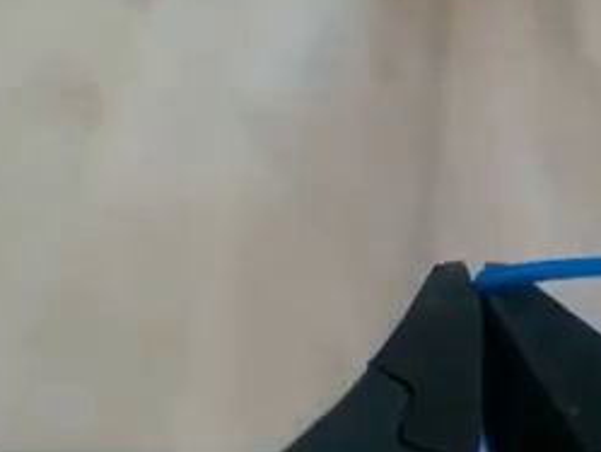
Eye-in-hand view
Query: is the spot at (x=541, y=131) nearer to camera compared to the spot at (x=563, y=342)
Write 1 for yes and 0 for no.
Result: 0
Query: How far is the spot at (x=529, y=346) from me, looking through this camera in cm? Digits only.
Result: 7.6
Query: For this image, determine the depth of the spot at (x=8, y=419). Measure in cm. Digits only.
Result: 20.9
Query: How far does the camera sit from the spot at (x=300, y=385) in cm? Digits only.
Result: 24.0
Query: Guess how far the spot at (x=351, y=363) is from the lens. Measure in cm. Digits only.
Result: 24.9
Query: How far does the spot at (x=331, y=218) lie from the point of view of this shot in cm? Digits only.
Result: 27.5
